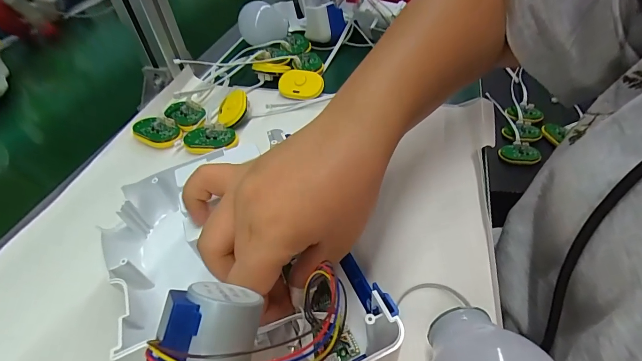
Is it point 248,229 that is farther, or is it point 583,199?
point 583,199

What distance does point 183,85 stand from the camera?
1.355ft

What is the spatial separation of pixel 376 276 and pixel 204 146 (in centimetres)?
21.0

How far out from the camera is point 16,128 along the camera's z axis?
477 mm

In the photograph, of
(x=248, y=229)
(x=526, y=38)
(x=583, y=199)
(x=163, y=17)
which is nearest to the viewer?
(x=248, y=229)

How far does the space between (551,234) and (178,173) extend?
0.828 feet

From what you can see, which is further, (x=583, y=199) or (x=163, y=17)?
(x=163, y=17)

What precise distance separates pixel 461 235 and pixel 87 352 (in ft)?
0.875

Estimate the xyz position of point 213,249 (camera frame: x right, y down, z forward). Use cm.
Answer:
(-5.7, 3.6, 17.8)

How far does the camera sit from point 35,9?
2.069 feet

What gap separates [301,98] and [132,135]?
185mm

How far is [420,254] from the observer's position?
0.249 m

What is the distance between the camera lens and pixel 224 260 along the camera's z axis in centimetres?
18.0

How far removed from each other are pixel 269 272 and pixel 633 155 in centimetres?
20.1

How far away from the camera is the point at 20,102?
1.677 ft

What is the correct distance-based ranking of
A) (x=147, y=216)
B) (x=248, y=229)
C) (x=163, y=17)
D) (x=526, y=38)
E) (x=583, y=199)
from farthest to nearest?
1. (x=163, y=17)
2. (x=147, y=216)
3. (x=526, y=38)
4. (x=583, y=199)
5. (x=248, y=229)

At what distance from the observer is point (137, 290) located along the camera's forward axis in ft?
0.714

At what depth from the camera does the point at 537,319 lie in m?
0.260

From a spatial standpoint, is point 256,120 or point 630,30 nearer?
point 630,30

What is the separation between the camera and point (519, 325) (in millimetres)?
270

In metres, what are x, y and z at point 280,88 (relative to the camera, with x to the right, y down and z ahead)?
(-0.048, -0.109, 0.402)

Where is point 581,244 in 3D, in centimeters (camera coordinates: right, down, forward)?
(15.0, 3.7, 19.4)

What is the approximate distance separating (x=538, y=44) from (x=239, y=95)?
0.281 m
